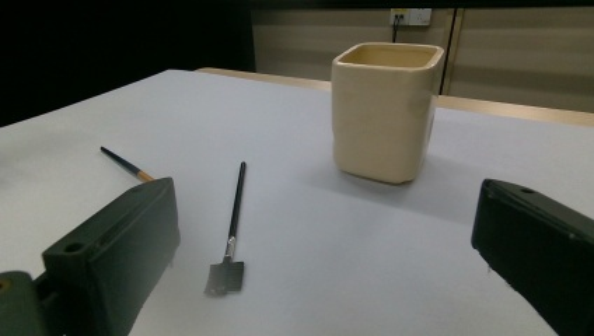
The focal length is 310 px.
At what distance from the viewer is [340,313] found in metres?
0.186

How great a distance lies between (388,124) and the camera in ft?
0.814

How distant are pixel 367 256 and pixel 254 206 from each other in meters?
0.110

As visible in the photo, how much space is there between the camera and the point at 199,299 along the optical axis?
0.665ft

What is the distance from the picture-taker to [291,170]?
322mm

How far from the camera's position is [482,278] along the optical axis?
0.646 ft

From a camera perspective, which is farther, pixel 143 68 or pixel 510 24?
pixel 510 24

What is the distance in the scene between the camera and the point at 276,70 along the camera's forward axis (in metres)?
1.867

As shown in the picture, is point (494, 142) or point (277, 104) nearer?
point (494, 142)

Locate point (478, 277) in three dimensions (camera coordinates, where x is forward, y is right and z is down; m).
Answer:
(0.198, 0.119, 0.073)

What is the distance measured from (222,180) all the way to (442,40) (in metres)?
1.386

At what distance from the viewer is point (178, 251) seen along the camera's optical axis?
0.239 m

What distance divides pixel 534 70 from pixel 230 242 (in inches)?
58.92

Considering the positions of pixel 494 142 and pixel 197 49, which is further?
pixel 197 49

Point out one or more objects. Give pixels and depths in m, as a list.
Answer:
- cream square cup (384, 111): 0.244 m

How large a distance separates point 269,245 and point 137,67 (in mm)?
1091

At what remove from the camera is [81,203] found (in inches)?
11.88

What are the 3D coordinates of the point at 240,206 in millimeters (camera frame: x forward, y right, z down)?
(279, -51, 36)
